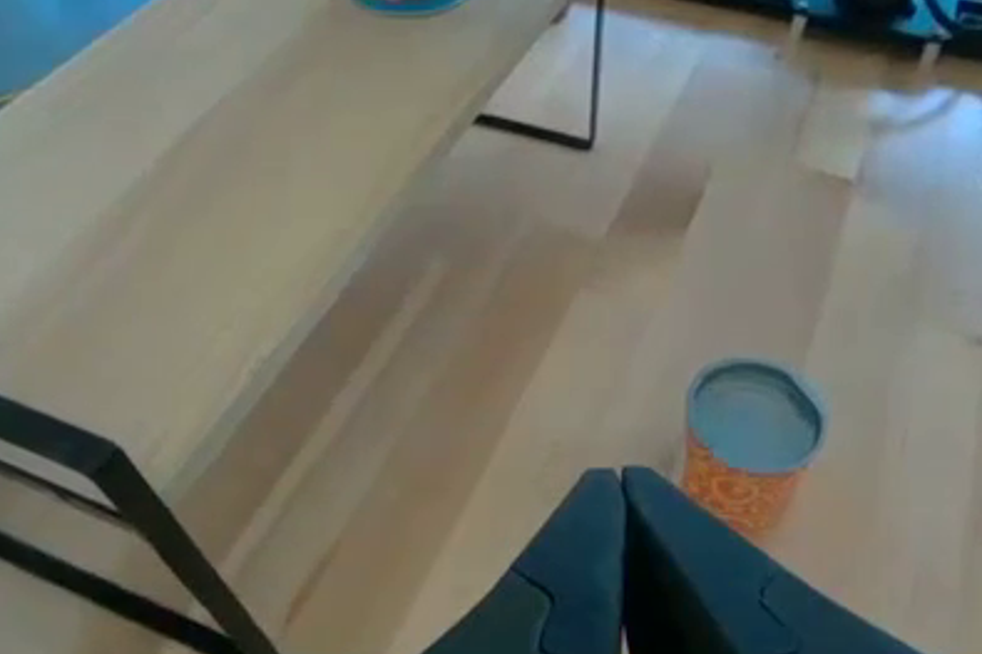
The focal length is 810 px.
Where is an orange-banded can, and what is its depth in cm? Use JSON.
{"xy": [754, 411], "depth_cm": 38.0}
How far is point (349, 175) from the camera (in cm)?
33.1
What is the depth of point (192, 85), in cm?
36.8
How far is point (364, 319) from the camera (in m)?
0.479
